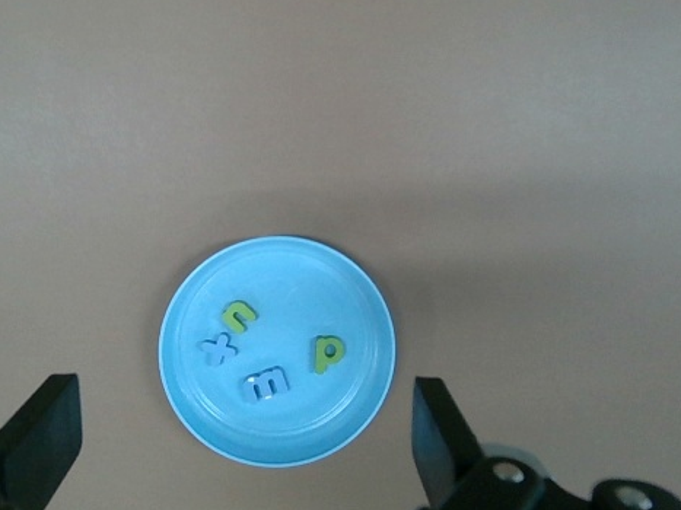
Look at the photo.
1. By how much should the gripper move forward to bring its tips level with the sky blue plate at 279,348?
about 0.325 m
2. Is the sky blue plate at 279,348 left or right of the gripper, and by how much?
0.008 m to the right
